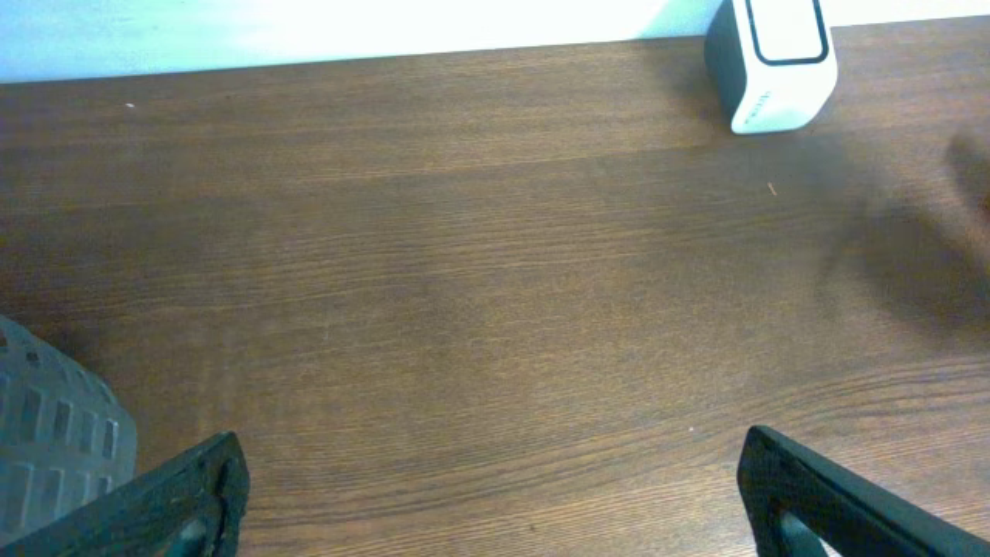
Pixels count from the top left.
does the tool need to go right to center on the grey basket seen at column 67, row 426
No
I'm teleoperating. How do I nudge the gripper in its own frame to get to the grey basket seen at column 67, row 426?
Left 0.223m; down 0.110m; forward 0.127m
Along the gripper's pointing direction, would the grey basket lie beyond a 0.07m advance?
Yes
